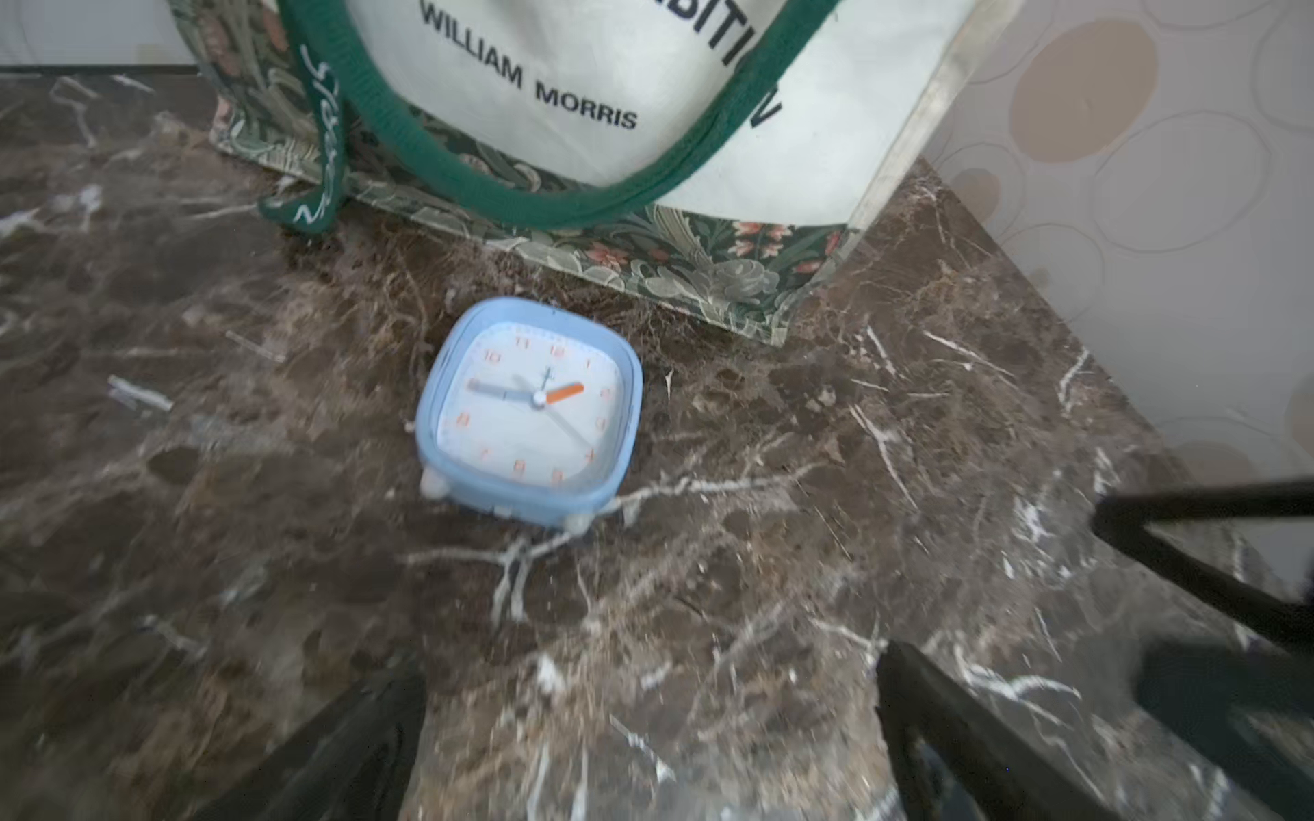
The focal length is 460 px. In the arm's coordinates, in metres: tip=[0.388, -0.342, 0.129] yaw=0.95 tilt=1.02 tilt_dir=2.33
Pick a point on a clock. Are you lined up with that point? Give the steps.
Clock: at (529, 412)
Going straight down, the gripper lands at: (573, 680)
Error right in the picture ≈ -0.032 m
Error up in the picture ≈ 0.100 m
Picture right, in the arm's axes = (cos(yaw), sin(yaw)) = (cos(0.95), sin(0.95)) = (0.582, 0.813)
Picture up, in the arm's axes = (-sin(yaw), cos(yaw)) = (-0.813, 0.582)
Move = error right × picture right + error up × picture up = -0.032 × (0.582, 0.813) + 0.100 × (-0.813, 0.582) = (-0.100, 0.032) m
Target = tip + move = (0.388, -0.342) + (-0.100, 0.032) = (0.288, -0.310) m
Length of the move = √((-0.100)² + 0.032²) = 0.105 m
Lined up (within 0.02 m)? 0.105 ≥ 0.02, so no
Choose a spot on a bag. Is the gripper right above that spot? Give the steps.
Bag: at (640, 71)
Going straight down, the gripper lands at: (573, 680)
Error right in the picture ≈ -0.010 m (as if seen from straight overhead; perspective puts the point's pixel right of the landing spot)
Error up in the picture ≈ 0.162 m
Picture right, in the arm's axes = (cos(yaw), sin(yaw)) = (cos(0.95), sin(0.95)) = (0.582, 0.813)
Picture up, in the arm's axes = (-sin(yaw), cos(yaw)) = (-0.813, 0.582)
Move = error right × picture right + error up × picture up = -0.010 × (0.582, 0.813) + 0.162 × (-0.813, 0.582) = (-0.138, 0.086) m
Target = tip + move = (0.388, -0.342) + (-0.138, 0.086) = (0.250, -0.256) m
Length of the move = √((-0.138)² + 0.086²) = 0.163 m
Lined up (within 0.02 m)? 0.163 ≥ 0.02, so no
